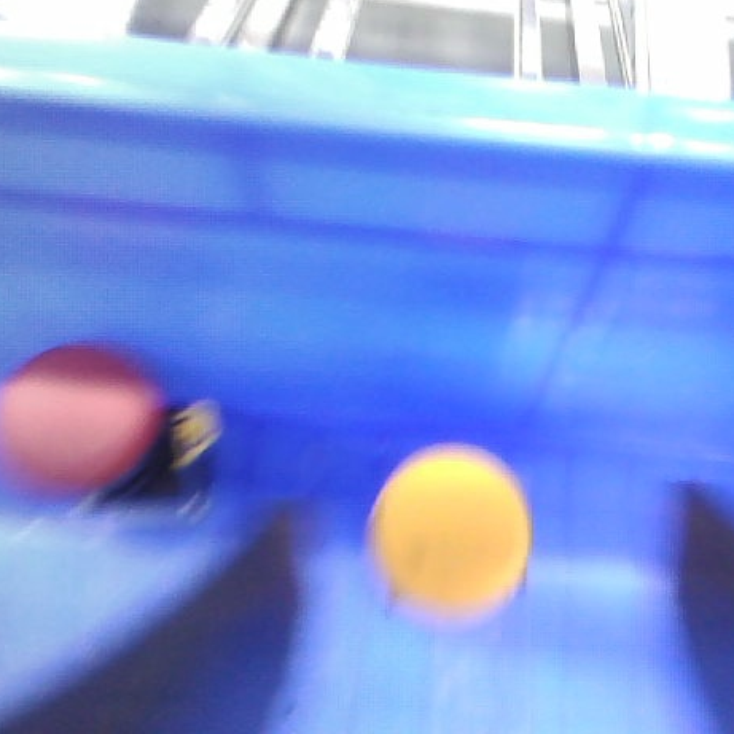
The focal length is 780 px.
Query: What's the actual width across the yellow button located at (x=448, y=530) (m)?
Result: 0.039 m wide.
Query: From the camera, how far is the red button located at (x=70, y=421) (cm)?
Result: 18.7 cm, roughly.
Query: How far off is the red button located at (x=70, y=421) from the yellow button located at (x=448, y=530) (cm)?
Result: ~9.4 cm
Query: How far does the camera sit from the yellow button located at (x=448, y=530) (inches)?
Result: 7.2 in.
